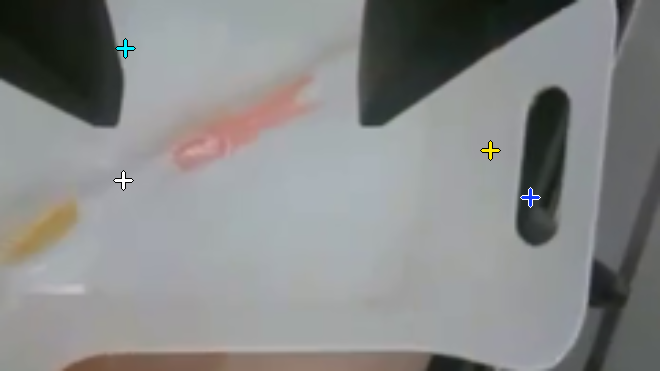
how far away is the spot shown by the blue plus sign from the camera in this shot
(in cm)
Roughly 22.6cm
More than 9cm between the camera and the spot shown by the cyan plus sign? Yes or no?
Yes
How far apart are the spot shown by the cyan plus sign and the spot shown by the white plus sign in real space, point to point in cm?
Roughly 4.4cm
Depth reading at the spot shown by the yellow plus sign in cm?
Roughly 23.4cm
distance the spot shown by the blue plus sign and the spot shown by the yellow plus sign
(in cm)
Roughly 2.3cm
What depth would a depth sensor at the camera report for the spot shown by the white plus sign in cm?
Roughly 19.9cm
